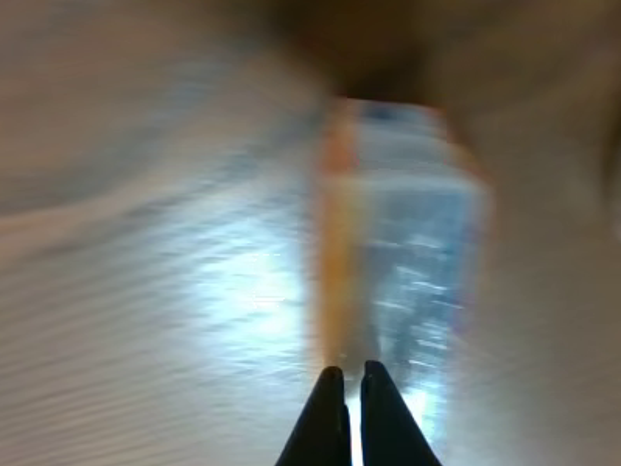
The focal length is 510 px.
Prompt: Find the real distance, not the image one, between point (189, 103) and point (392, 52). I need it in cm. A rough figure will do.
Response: Straight line: 5 centimetres.

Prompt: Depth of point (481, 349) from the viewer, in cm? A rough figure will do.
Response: Depth: 16 centimetres.

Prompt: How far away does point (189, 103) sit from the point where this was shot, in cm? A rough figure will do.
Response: About 12 centimetres.

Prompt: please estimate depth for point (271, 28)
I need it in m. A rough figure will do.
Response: Approximately 0.12 metres.

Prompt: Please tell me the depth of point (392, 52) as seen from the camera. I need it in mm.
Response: The depth is 118 millimetres.

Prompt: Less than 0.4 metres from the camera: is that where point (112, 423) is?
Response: yes

